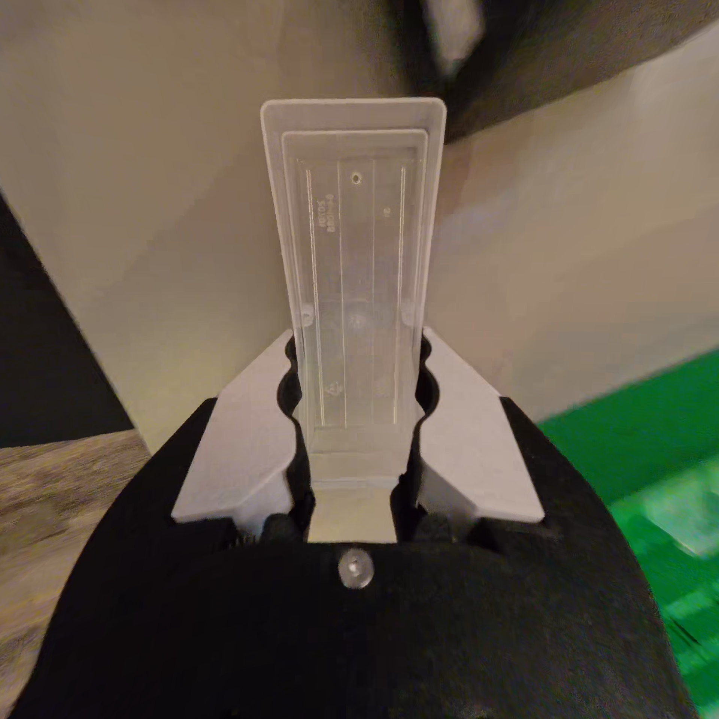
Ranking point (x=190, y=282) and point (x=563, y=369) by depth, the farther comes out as point (x=563, y=369).
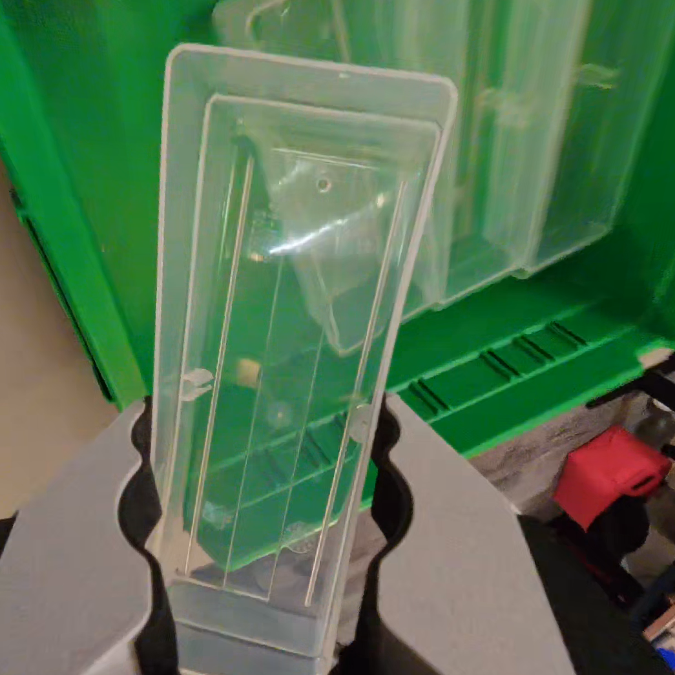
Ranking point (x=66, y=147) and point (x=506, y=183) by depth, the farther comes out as point (x=506, y=183).
